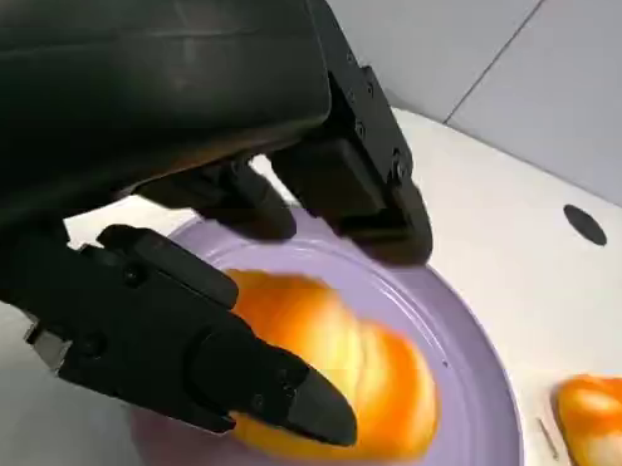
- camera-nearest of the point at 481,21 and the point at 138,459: point at 138,459
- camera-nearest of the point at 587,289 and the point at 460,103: point at 587,289
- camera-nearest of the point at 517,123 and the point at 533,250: point at 533,250
